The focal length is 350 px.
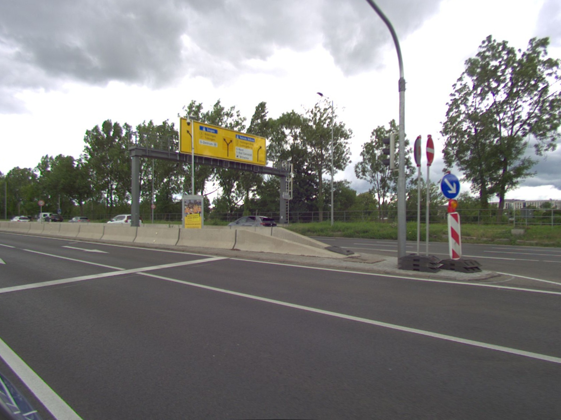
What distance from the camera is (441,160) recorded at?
108 feet

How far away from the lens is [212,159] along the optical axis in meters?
27.2

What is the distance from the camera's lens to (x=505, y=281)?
7289mm

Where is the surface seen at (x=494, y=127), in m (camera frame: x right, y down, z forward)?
(17.85, -6.64, 29.19)

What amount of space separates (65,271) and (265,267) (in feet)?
20.7

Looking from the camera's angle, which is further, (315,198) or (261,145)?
(315,198)

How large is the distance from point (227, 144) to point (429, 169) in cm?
2235

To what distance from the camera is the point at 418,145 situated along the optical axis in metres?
7.90

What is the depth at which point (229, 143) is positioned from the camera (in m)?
28.6

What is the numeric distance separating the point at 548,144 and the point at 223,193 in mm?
38075

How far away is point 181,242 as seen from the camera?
49.0ft

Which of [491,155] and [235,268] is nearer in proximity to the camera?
[235,268]

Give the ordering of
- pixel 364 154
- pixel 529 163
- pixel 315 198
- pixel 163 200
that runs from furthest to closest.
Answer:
pixel 163 200 → pixel 315 198 → pixel 364 154 → pixel 529 163

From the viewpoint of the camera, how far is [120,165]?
203 ft

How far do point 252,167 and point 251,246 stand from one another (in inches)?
740

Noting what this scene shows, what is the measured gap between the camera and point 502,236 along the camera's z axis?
21434 millimetres

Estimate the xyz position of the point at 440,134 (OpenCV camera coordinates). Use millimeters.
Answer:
(14970, -6909, 32787)

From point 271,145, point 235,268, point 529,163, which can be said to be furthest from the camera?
point 271,145

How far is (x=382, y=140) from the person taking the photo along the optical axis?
114 ft

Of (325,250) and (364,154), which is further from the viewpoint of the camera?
(364,154)

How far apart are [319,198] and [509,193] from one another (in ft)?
59.5

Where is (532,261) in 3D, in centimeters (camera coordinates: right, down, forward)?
(822, 165, 1148)

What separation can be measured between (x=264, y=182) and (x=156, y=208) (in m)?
25.2
